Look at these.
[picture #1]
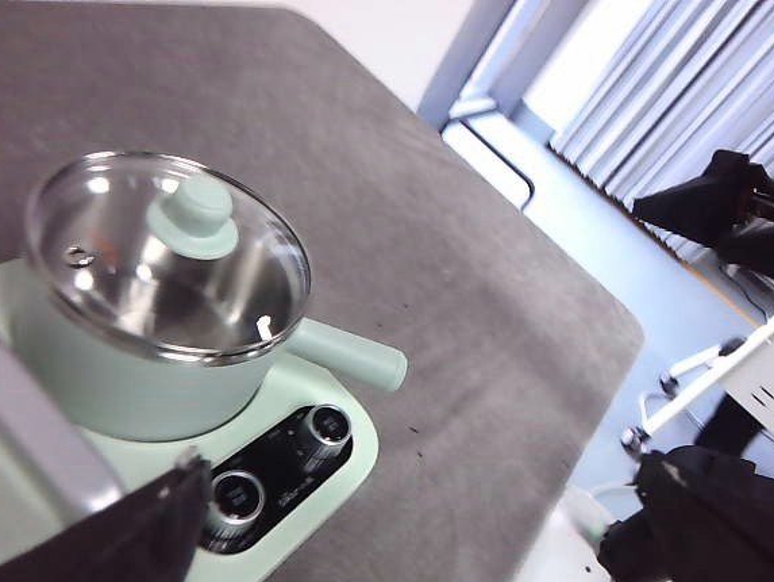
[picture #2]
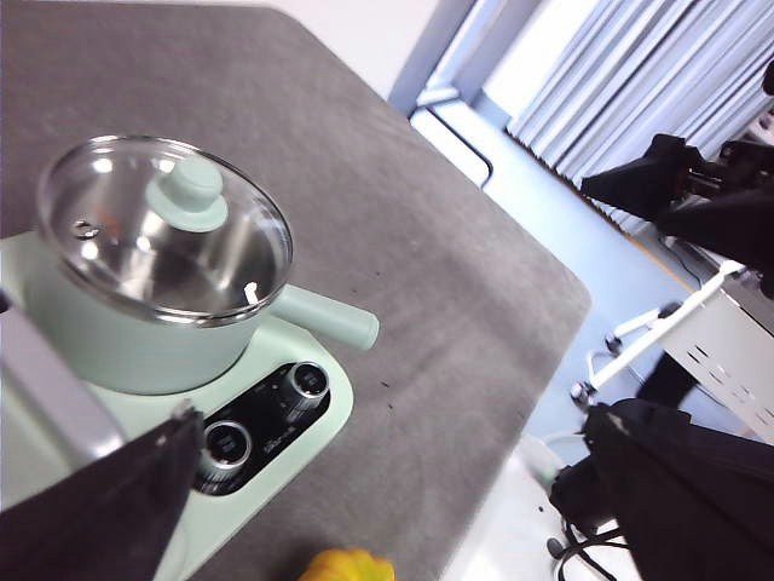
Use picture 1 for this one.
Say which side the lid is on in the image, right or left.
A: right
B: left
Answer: B
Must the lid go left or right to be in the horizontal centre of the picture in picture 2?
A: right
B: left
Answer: A
